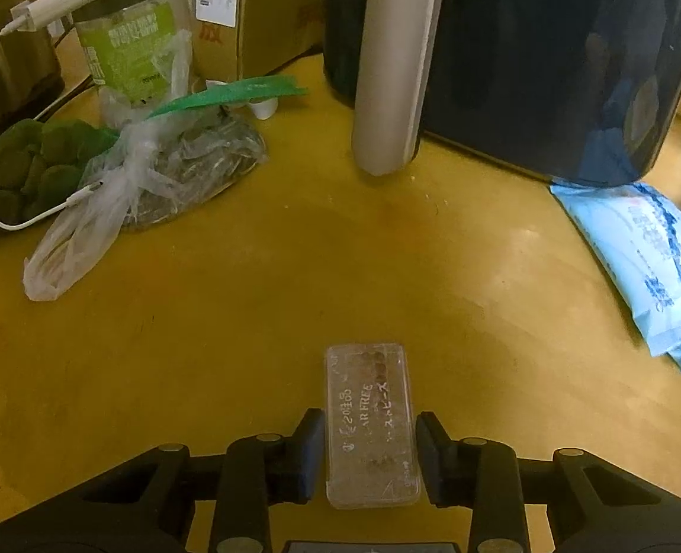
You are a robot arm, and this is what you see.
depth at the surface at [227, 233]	9.5 inches.
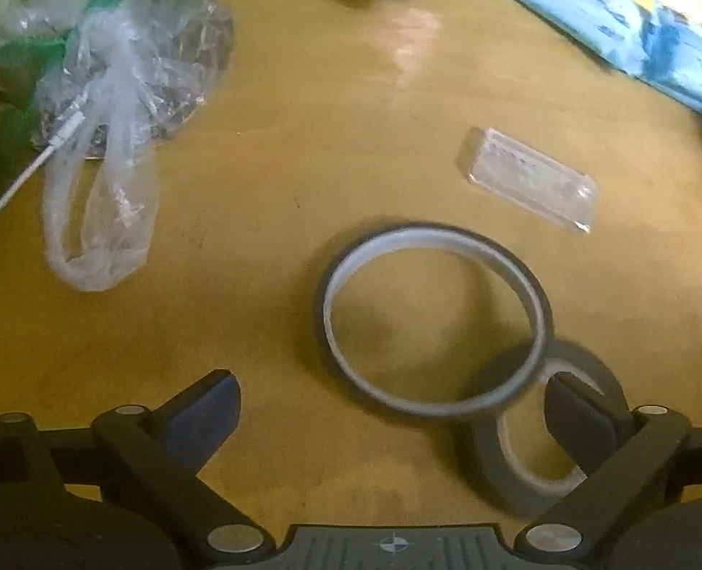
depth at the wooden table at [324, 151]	9.6 inches.
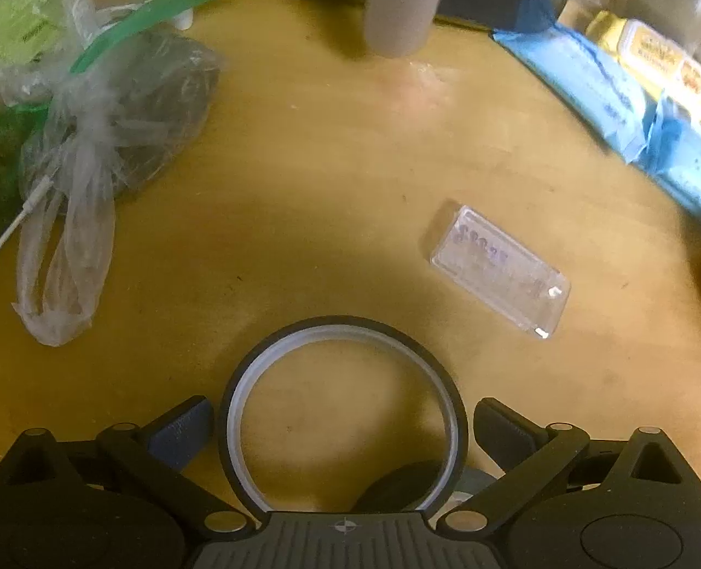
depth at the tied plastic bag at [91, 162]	6.1 inches.
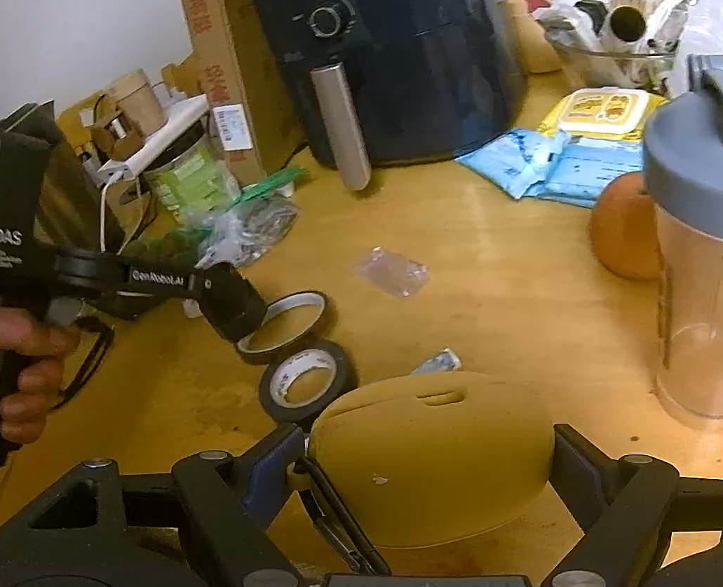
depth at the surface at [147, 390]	18.4 inches.
